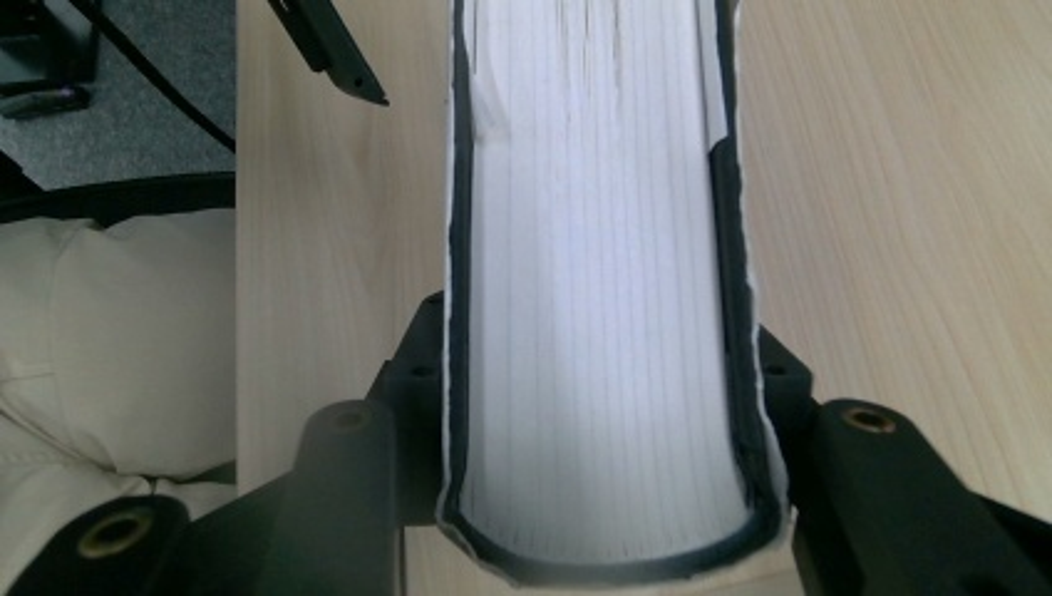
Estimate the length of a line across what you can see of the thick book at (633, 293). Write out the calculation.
Physical span ≈ 4.4 cm
Edge pixels: (447, 293), (750, 293)
Span in pixels = 750 - 447 = 303 px
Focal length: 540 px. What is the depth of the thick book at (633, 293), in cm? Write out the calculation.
Distance = focal length · physical span / span in pixels = 540 · 4.4 / 303 = 7.8 cm
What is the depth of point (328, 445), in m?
0.063
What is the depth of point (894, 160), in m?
0.307
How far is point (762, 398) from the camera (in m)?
0.075
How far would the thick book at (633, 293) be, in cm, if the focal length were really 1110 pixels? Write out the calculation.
Distance = focal length · physical span / span in pixels = 1110 · 4.4 / 303 = 16.1 cm
